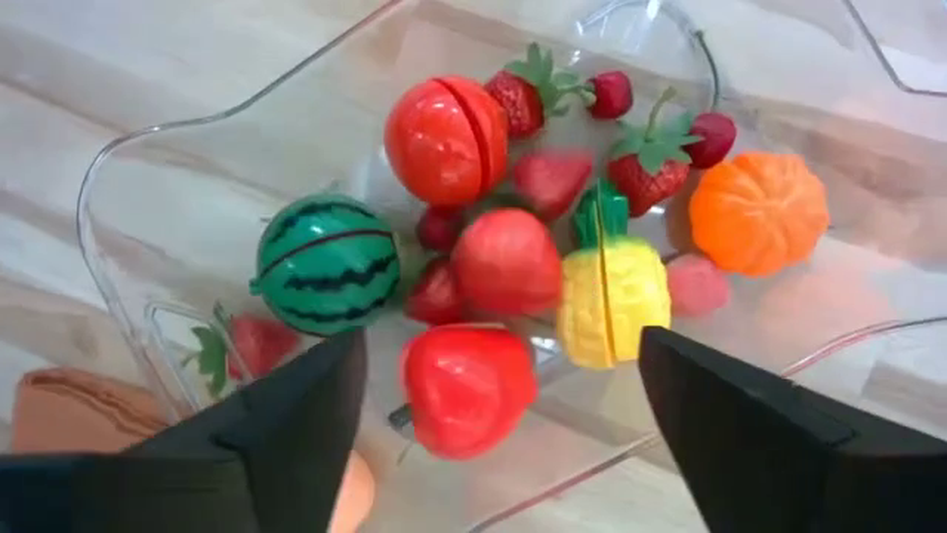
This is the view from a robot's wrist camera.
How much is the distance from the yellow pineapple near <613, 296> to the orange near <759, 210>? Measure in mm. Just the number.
67

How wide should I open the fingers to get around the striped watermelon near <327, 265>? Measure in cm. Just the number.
5.9

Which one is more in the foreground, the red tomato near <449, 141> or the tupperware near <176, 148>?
red tomato

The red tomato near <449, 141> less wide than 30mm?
No

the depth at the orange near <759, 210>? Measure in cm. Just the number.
18.9

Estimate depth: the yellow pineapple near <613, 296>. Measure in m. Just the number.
0.190

